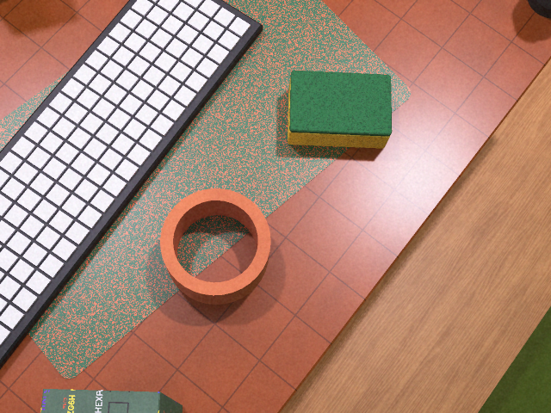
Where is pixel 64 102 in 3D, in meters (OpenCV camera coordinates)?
(-0.208, -0.102, 0.752)

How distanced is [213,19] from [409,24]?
0.208m

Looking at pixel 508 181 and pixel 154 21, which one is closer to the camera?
pixel 154 21

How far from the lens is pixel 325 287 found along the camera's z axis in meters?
0.728

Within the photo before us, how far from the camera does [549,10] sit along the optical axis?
0.812 metres

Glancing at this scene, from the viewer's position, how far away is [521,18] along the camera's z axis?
823 mm

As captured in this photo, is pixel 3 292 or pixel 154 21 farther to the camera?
pixel 154 21

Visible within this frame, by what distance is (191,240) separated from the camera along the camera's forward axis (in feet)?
2.410

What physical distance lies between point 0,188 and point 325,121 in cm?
31.5

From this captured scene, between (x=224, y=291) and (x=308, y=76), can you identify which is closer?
(x=224, y=291)

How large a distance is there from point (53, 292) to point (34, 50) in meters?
0.258

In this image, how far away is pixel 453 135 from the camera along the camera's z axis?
2.558 feet

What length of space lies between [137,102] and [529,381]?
0.792 meters

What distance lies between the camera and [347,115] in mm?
738

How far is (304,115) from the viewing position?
0.736m

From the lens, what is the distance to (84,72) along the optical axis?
762 mm

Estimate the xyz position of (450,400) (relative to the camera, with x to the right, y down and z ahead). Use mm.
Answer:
(311, 345, 1360)

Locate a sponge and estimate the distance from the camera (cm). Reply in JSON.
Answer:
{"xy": [339, 109], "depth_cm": 73.9}
